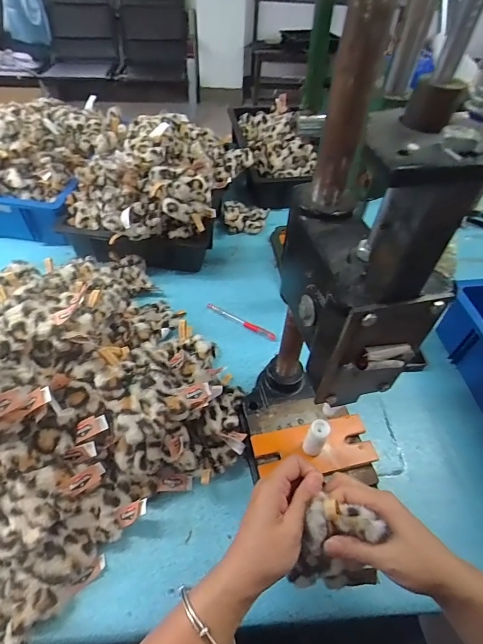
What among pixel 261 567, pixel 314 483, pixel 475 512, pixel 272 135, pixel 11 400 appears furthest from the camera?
pixel 272 135

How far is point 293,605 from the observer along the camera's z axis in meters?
0.411

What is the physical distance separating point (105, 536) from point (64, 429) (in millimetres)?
140

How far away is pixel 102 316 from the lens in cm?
52.1

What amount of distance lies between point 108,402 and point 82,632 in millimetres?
248

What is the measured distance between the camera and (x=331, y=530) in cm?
32.9

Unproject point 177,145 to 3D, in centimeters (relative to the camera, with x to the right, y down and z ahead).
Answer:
(-14.1, -38.5, 77.9)

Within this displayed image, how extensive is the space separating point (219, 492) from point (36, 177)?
0.719 metres

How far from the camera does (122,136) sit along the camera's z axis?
79.7 cm

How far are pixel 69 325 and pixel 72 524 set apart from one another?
9.78 inches

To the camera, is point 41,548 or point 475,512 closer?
point 41,548

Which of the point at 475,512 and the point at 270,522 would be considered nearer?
the point at 270,522

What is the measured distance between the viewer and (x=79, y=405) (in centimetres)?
45.4

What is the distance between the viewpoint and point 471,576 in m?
0.330

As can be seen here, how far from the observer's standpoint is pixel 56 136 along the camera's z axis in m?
0.845

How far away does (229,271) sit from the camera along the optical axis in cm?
79.4

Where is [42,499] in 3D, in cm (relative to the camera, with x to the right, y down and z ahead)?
(-22.7, 20.2, 40.7)

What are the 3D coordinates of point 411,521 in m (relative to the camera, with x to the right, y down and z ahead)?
(0.163, 0.192, 0.342)

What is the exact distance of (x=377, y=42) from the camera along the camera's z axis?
0.789 ft

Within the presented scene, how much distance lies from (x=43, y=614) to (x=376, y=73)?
59.4 centimetres

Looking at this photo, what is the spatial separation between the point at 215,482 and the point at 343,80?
1.569 ft

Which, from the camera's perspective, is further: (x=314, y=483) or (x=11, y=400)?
(x=11, y=400)

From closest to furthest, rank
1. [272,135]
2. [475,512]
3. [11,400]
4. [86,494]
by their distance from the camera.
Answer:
[11,400]
[86,494]
[475,512]
[272,135]
